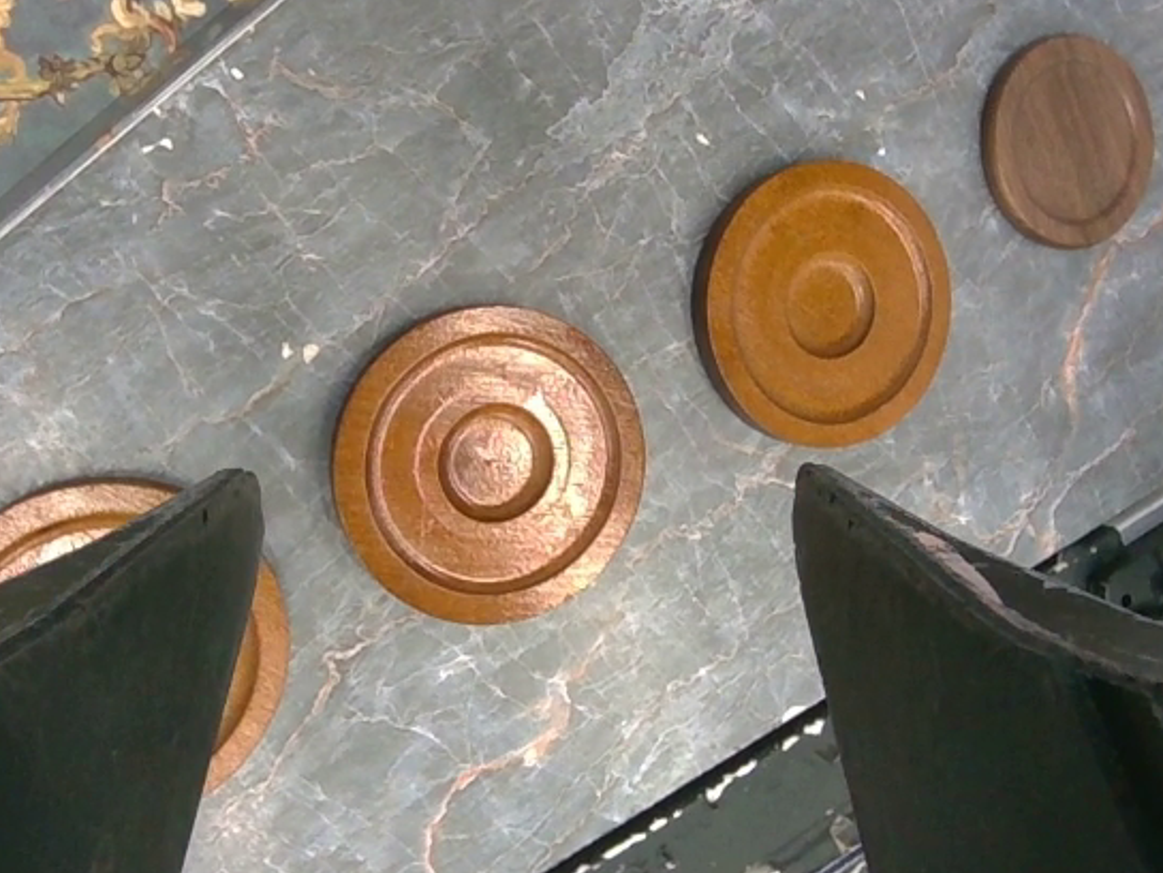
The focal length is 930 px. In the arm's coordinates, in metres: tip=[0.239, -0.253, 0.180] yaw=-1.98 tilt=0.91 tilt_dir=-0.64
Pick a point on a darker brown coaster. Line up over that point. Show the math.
Darker brown coaster: at (490, 439)
Going straight down, the gripper lands at: (384, 427)
Gap right in the picture ≈ 0.036 m
Gap up in the picture ≈ -0.006 m
Picture right, in the arm's axes = (cos(yaw), sin(yaw)) = (cos(-1.98), sin(-1.98)) = (-0.398, -0.917)
Picture up, in the arm's axes = (-sin(yaw), cos(yaw)) = (0.917, -0.398)
Move = gap right × picture right + gap up × picture up = 0.036 × (-0.398, -0.917) + (-0.006) × (0.917, -0.398) = (-0.020, -0.031) m
New position = tip + move = (0.239, -0.253) + (-0.020, -0.031) = (0.219, -0.284) m
Distance to move = √((-0.020)² + (-0.031)²) = 0.037 m
Lined up to begin with (within 0.02 m)? 0.037 ≥ 0.02, so no
